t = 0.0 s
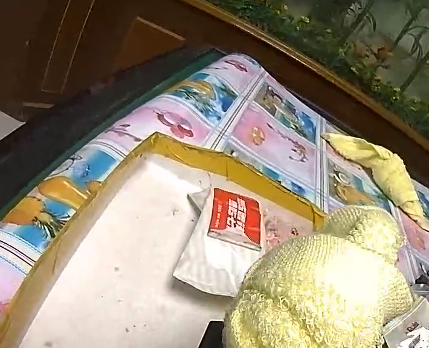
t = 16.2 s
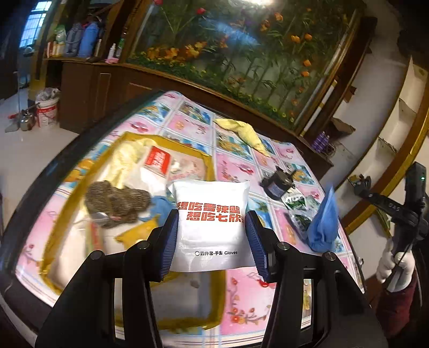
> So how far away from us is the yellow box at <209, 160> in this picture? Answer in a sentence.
The range from the camera to the yellow box at <209, 160> is 0.329m.
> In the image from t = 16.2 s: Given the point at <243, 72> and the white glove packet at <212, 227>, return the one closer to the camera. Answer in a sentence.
Of the two, the point at <243, 72> and the white glove packet at <212, 227>, the one nearest the camera is the white glove packet at <212, 227>.
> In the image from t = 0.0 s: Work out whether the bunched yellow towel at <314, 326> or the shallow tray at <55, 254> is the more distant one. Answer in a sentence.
Checking the bunched yellow towel at <314, 326> against the shallow tray at <55, 254>, the farther from the camera turns out to be the shallow tray.
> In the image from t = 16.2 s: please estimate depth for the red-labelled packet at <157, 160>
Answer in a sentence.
The red-labelled packet at <157, 160> has a depth from the camera of 0.260m.
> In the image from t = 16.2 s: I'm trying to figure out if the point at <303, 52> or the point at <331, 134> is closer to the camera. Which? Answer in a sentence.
Checking the point at <303, 52> against the point at <331, 134>, the one with less depth is the point at <303, 52>.
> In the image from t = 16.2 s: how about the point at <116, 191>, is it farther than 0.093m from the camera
yep
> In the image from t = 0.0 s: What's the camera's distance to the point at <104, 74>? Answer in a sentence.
Looking through the camera, the point at <104, 74> is about 1.531m away.
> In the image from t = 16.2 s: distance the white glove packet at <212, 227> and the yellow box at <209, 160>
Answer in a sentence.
The real-world distance between the white glove packet at <212, 227> and the yellow box at <209, 160> is approximately 0.226m.
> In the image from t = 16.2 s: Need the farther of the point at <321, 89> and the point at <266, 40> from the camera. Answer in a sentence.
Between the point at <266, 40> and the point at <321, 89>, the one that lies farther from the camera is the point at <321, 89>.
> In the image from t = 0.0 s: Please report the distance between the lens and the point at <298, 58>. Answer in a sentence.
Seen from the camera, the point at <298, 58> lies at a depth of 1.318m.
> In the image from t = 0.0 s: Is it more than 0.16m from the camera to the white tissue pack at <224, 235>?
yep
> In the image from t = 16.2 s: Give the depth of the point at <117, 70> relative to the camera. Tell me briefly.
The point at <117, 70> appears at a camera distance of 1.030m.
